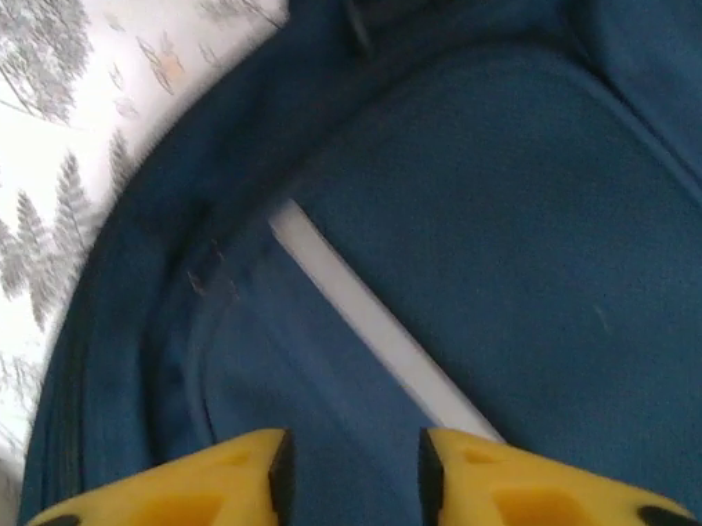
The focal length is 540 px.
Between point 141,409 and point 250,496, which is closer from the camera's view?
point 250,496

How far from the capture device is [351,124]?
0.20 meters

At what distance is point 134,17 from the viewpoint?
0.618 ft

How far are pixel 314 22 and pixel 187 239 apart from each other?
0.306ft

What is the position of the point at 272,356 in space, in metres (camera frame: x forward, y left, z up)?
(0.194, 0.028, -0.034)

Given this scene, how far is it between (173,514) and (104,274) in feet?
0.45

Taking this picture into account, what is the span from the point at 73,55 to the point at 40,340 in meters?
0.10

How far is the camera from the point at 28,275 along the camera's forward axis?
18.6 centimetres

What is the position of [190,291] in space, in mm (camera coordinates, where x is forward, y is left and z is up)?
(194, 58, -10)

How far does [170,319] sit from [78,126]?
75 mm

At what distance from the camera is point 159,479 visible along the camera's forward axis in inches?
2.87

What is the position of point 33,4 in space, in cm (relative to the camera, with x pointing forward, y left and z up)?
(18.2, 11.0, 8.9)

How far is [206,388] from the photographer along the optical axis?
0.19 metres

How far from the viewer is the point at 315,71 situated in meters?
0.20

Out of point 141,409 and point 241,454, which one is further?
point 141,409

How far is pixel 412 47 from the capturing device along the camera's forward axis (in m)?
0.20

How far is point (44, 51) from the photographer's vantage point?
0.18m

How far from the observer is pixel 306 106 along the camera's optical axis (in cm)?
19.8

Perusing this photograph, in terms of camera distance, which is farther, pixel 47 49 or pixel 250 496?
pixel 47 49

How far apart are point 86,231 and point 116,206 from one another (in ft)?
0.05
